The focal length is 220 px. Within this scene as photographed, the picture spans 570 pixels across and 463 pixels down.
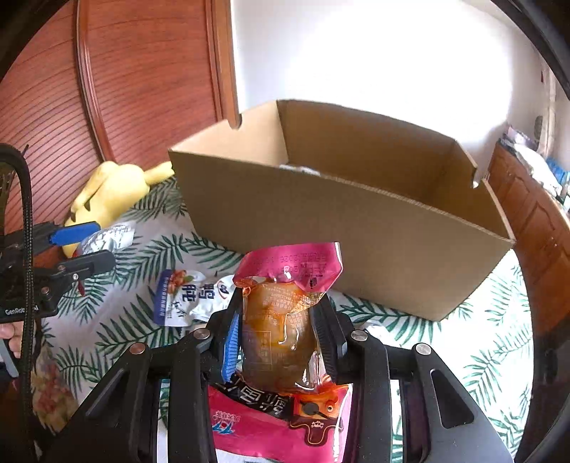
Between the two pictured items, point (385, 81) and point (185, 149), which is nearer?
point (185, 149)

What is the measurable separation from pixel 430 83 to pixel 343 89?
29.90 inches

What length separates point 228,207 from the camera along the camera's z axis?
7.70 inches

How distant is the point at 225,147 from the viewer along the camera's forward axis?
254 millimetres

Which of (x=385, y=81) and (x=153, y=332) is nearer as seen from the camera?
(x=153, y=332)

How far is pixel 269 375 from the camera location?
0.264 feet

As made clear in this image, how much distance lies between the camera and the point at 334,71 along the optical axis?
1.411 metres

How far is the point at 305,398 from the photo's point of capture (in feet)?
0.251

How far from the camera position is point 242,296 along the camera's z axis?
0.101 m

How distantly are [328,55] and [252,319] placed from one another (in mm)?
1998

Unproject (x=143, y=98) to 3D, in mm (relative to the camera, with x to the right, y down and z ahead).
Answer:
(-542, -552, 624)

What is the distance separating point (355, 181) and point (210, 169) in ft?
0.880

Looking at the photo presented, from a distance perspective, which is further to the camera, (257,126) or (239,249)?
(257,126)

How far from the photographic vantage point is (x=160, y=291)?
0.195 m

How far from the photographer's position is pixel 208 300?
187 mm

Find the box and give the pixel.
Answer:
[338,228]

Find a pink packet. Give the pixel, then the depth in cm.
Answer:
(277,420), 6.8 cm

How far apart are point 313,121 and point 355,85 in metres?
1.638

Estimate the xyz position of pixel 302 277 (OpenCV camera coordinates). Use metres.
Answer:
(0.011, 0.020, 0.103)
